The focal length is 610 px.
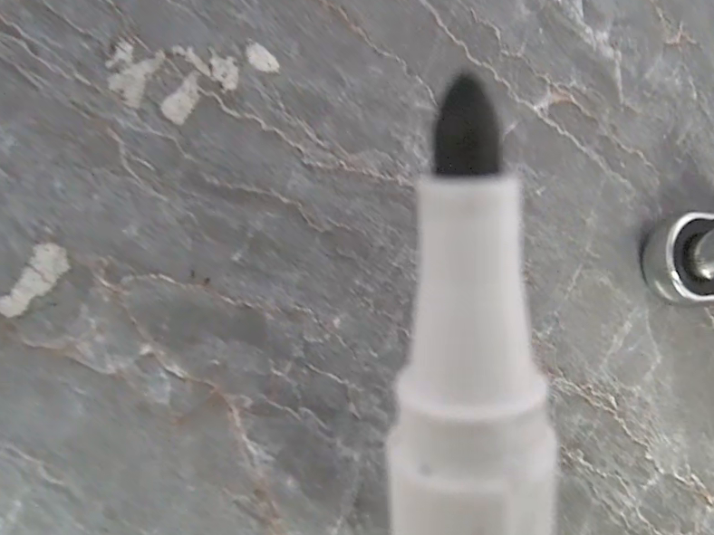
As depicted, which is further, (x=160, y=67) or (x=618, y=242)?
(x=618, y=242)

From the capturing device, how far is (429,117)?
0.561 ft

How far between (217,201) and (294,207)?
0.059 ft

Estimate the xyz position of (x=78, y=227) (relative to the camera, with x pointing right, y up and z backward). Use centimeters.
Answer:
(-5.8, 0.7, -14.6)

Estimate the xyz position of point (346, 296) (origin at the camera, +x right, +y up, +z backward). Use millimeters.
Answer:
(-1, -8, -160)

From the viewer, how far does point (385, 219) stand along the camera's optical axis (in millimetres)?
165

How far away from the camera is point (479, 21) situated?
7.00 inches

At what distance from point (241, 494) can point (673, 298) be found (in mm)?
136

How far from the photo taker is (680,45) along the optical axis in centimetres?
19.8

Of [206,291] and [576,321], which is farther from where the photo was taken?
[576,321]

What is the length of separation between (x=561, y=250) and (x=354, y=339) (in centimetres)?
6.8

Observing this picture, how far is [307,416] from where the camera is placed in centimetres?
15.4

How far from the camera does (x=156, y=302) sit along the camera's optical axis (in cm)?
14.8

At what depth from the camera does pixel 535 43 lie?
182mm

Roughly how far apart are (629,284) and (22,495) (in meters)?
0.17

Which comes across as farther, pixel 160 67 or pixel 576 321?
pixel 576 321

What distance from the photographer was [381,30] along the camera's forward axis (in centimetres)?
17.0

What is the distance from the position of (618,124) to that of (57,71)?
0.15m

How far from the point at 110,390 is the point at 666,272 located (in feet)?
0.50

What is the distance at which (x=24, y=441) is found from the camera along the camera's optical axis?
139 mm

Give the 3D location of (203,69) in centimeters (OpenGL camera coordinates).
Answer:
(-3.4, 4.2, -15.7)
